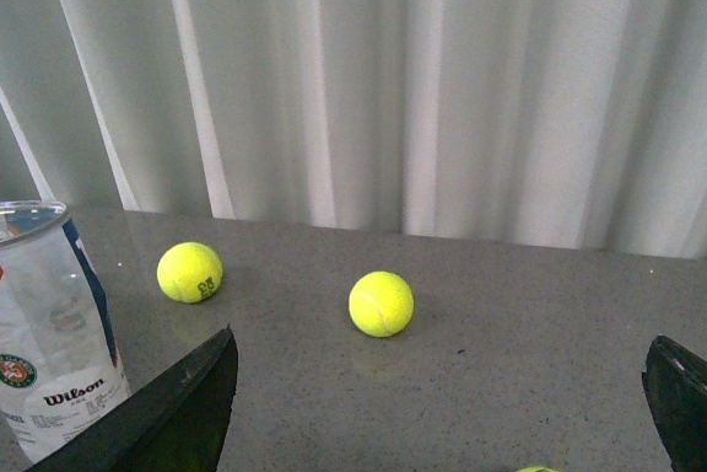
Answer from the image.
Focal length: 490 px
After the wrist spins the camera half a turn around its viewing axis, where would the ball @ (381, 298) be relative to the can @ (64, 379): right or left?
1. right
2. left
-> 2.
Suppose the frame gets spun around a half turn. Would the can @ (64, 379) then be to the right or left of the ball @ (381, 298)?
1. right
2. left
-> 1.
